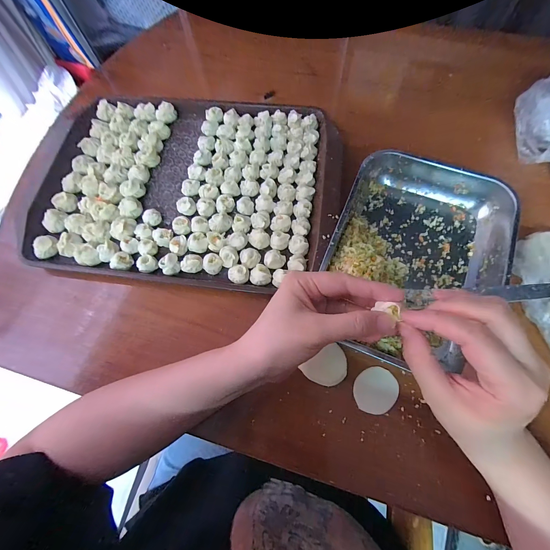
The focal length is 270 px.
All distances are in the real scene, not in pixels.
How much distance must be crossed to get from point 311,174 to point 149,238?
0.758ft

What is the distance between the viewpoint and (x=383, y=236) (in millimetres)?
342

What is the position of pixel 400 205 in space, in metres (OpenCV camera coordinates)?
(0.170, -0.095, 0.360)

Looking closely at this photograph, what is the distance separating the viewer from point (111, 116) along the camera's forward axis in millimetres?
428

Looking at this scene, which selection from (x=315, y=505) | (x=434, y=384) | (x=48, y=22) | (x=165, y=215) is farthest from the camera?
(x=48, y=22)

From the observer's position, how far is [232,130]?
0.403 metres

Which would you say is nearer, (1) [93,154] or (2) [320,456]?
(2) [320,456]

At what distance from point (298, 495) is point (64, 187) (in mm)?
516

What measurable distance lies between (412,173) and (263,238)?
0.707 ft

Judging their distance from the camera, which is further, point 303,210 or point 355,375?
point 303,210

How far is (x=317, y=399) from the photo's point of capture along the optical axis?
0.940ft

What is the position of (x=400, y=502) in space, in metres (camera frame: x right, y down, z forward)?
(0.121, 0.219, 0.257)

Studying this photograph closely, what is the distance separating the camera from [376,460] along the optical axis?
26.8 centimetres

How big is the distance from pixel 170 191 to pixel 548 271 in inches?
18.56

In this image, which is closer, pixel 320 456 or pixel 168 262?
pixel 320 456

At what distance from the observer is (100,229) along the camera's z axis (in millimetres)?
351

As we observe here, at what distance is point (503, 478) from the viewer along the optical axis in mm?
207

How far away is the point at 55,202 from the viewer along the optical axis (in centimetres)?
37.6

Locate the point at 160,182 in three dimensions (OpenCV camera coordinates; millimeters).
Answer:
(-169, -137, 392)

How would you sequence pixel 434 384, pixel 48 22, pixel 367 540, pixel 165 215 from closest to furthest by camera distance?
pixel 434 384
pixel 367 540
pixel 165 215
pixel 48 22

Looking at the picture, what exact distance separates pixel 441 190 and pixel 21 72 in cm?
148.2

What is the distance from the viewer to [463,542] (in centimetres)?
53.9

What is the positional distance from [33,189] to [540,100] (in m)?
0.709
